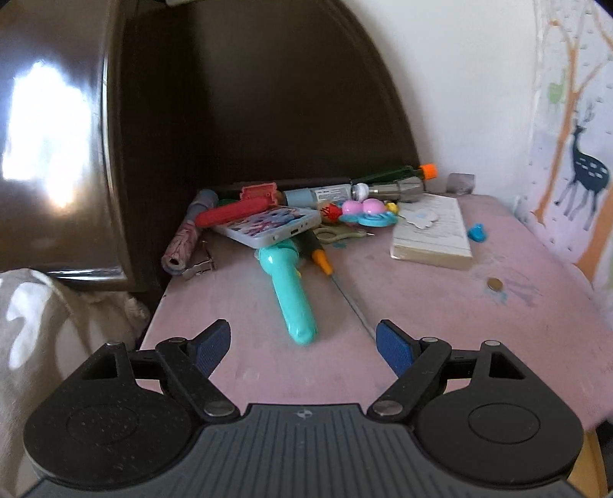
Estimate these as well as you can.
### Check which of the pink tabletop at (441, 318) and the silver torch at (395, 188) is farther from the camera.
the silver torch

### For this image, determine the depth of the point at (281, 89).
12.1in

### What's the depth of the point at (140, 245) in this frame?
9.3in

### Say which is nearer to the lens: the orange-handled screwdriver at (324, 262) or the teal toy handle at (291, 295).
the teal toy handle

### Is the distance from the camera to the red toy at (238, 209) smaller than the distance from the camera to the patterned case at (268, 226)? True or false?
false

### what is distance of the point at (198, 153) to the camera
13.8in

